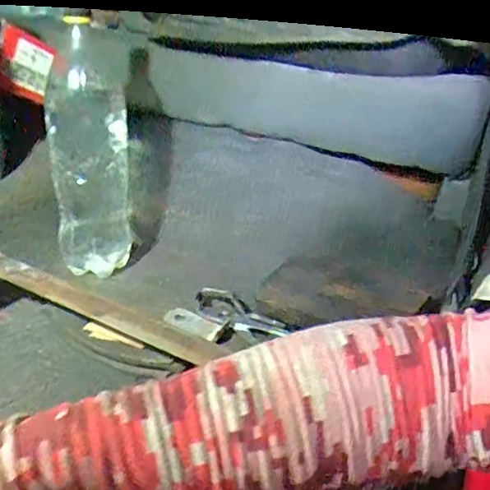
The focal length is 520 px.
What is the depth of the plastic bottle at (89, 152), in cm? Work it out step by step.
Opposite edges: (88, 27), (93, 275)
Actual size ≈ 32.5 cm
Apparent size = √((93 - 88)² + (275 - 27)²) = 248 px
Depth = focal length · actual size / apparent size = 520 · 32.5 / 248 = 68.1 cm
